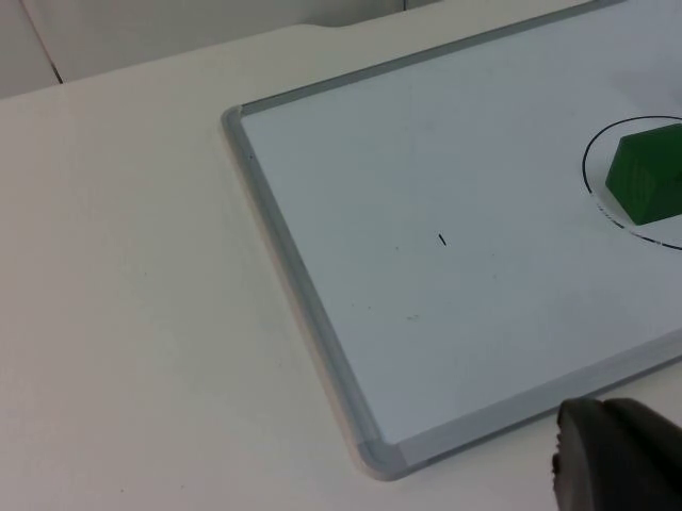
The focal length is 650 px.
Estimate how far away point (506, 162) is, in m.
0.550
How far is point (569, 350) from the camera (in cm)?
43.1
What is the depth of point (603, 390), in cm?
41.2
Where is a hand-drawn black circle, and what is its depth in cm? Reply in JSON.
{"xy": [645, 117], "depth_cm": 57.3}
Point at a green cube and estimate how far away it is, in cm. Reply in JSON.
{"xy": [645, 175], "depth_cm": 47.0}
